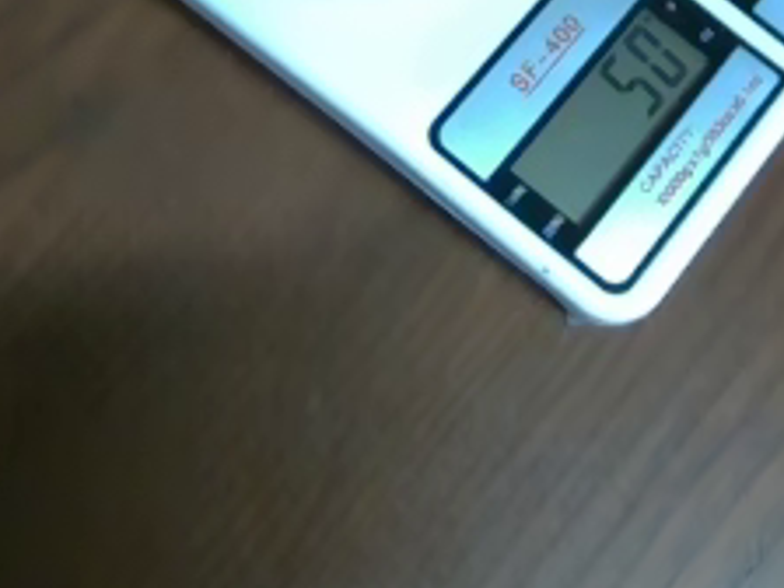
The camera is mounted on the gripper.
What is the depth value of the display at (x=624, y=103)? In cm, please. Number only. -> 25
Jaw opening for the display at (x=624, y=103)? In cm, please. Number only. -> 2
